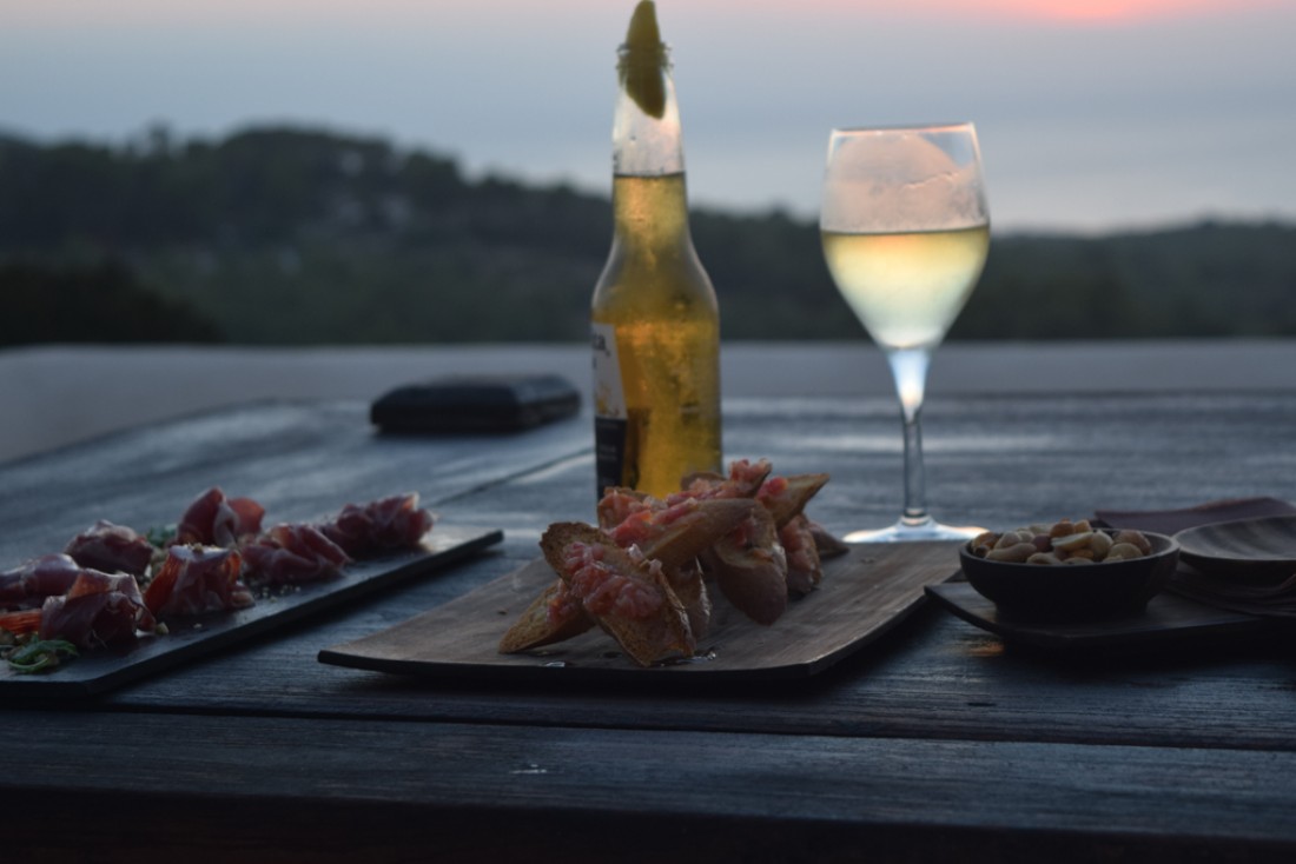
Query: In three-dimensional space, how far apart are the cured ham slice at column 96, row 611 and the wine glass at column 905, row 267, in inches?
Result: 17.9 inches
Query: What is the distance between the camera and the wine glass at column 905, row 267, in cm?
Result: 123.8 centimetres
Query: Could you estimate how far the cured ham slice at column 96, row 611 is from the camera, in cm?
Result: 103.2 centimetres
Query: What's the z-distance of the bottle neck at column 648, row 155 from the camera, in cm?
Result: 125.1 centimetres
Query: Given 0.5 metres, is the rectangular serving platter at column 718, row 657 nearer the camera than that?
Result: No
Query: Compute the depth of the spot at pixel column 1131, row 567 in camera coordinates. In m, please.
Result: 0.972 metres
